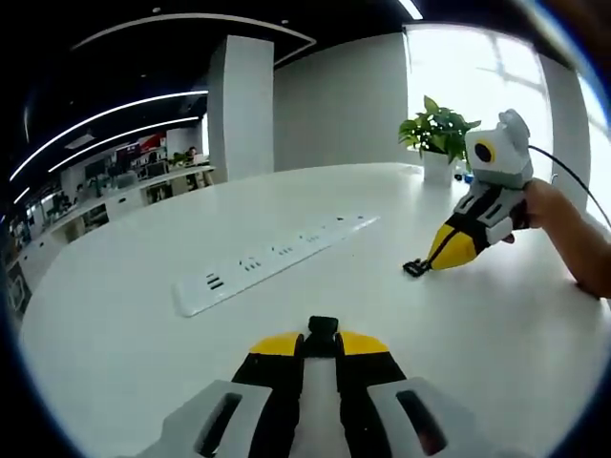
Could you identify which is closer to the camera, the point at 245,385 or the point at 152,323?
the point at 245,385

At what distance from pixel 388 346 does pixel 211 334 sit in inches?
4.88

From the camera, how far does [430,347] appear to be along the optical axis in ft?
0.356

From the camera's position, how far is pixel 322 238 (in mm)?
257

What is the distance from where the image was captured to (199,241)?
0.247 metres

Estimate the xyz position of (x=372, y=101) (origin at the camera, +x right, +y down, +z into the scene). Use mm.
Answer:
(694, -1640, 1924)

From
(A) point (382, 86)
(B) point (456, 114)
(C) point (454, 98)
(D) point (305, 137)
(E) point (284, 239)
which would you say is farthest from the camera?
(D) point (305, 137)

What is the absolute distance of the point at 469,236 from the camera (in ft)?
0.505

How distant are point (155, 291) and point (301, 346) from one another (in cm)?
16.5

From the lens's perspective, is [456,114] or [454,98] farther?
[454,98]

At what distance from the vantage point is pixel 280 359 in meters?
0.077

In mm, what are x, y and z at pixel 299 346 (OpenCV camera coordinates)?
(-8, 53, 90)

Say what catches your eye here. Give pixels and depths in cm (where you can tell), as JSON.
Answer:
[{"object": "potted plant", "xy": [437, 138], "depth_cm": 54.9}, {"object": "white worktop", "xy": [143, 343]}, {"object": "long white power strip", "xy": [272, 262], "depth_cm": 20.7}]

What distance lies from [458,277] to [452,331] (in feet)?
0.271

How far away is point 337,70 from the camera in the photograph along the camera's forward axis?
1.986 m

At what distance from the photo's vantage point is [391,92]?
1.730m

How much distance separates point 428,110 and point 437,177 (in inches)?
11.70

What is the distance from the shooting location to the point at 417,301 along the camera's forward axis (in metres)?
0.151
